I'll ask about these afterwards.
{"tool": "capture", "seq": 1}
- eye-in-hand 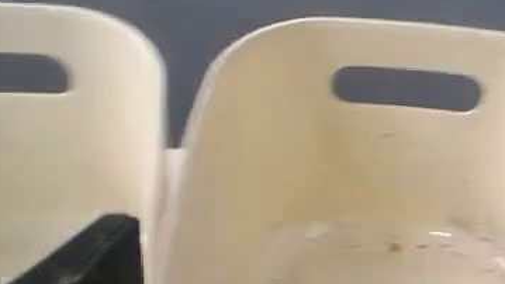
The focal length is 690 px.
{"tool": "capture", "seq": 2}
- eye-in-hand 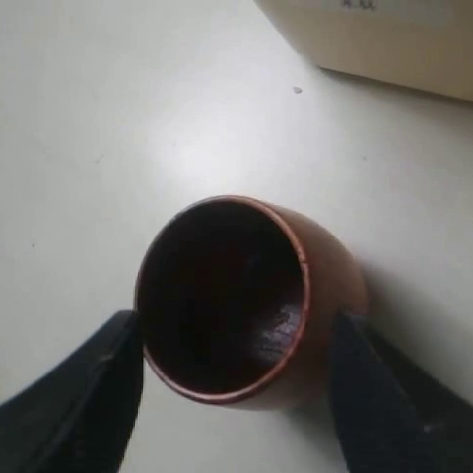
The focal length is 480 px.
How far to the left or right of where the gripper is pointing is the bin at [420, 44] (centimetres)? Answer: 6.6 cm right
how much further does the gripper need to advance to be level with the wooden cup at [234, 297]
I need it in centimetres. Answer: 8.6 cm
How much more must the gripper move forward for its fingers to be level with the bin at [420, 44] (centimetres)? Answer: 8.3 cm
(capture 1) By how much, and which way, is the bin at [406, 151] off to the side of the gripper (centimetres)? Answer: 3.4 cm right
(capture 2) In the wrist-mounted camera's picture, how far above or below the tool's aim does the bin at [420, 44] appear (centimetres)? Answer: 6.8 cm up
